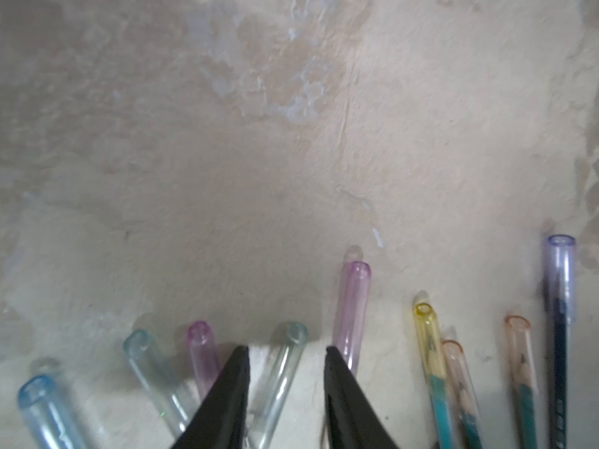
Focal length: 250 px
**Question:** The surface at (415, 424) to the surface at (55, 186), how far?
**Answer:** 18.1 centimeters

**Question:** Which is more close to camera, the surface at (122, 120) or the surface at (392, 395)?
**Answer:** the surface at (122, 120)

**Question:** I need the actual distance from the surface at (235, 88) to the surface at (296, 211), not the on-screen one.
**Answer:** 4.4 centimeters

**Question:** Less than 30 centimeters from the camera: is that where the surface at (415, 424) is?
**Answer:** yes

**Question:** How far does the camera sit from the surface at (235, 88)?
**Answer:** 8.0 centimeters

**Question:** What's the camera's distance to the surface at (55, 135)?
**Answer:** 6.8 centimeters

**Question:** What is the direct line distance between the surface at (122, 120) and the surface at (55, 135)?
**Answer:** 1.8 centimeters

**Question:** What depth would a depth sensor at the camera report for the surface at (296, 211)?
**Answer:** 9.4 centimeters

